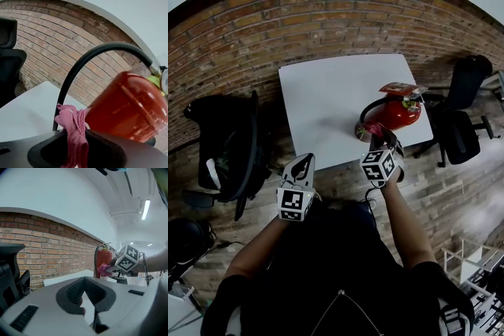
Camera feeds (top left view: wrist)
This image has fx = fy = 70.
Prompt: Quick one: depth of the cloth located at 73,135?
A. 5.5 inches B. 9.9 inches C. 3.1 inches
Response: C.

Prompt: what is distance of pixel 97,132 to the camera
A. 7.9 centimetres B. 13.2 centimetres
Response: A.

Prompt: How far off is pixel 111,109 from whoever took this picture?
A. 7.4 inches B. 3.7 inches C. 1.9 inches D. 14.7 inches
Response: B.

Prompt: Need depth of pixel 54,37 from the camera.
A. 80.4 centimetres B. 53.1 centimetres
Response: B.

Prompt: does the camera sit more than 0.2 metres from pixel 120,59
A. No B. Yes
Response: B.

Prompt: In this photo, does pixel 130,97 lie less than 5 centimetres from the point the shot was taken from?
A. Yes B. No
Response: B.

